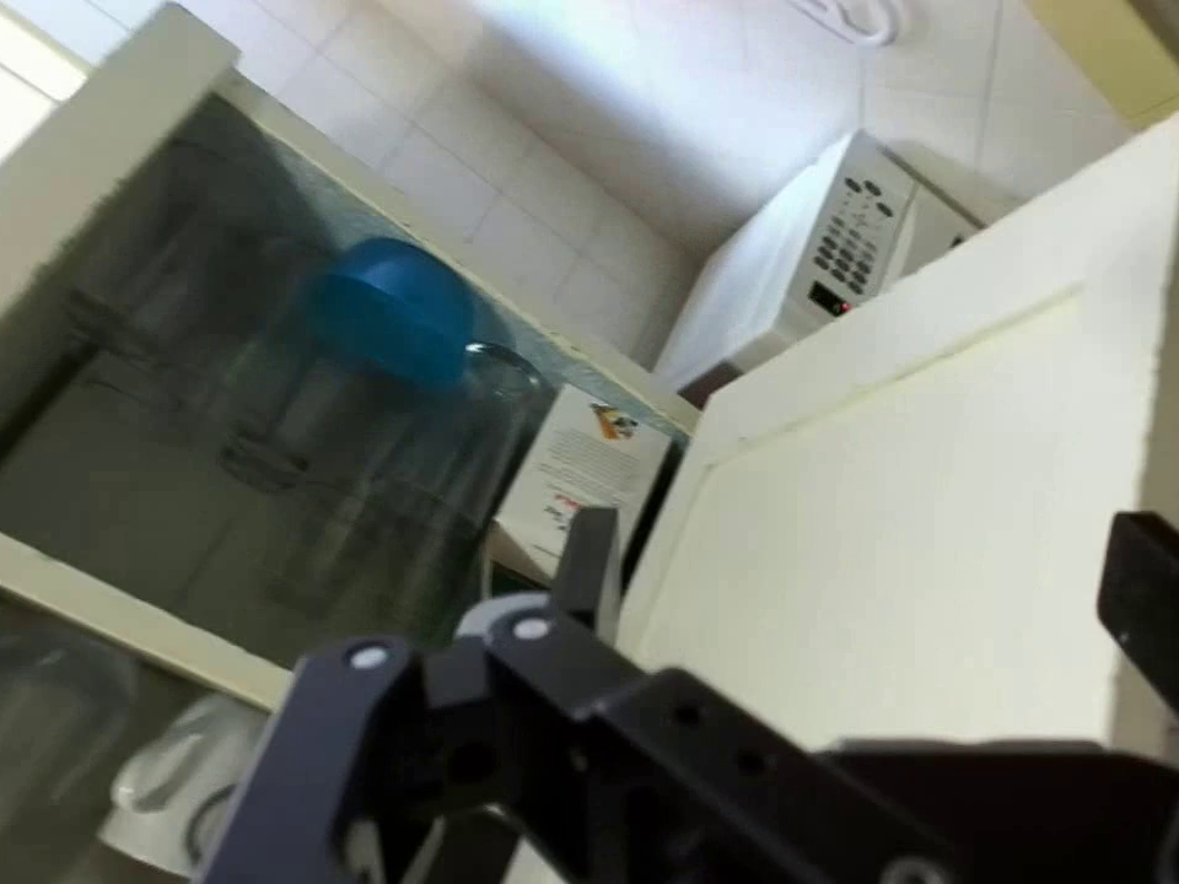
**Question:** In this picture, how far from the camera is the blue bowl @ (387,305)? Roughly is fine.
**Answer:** Depth: 60 cm.

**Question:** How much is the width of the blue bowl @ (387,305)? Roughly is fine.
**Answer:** 11 cm or so.

